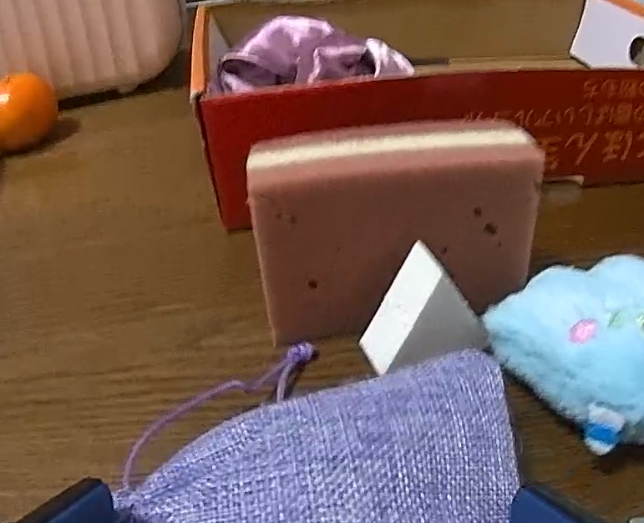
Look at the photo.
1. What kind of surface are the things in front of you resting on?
They are resting on a brown wooden surface.
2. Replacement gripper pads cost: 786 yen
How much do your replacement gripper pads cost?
786 yen
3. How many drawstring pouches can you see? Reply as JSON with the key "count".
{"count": 1}
4. Check whether the distance from the camera to the pink sponge block at (393, 227) is below 4in. (Y/N)
N
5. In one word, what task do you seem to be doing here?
Grasping
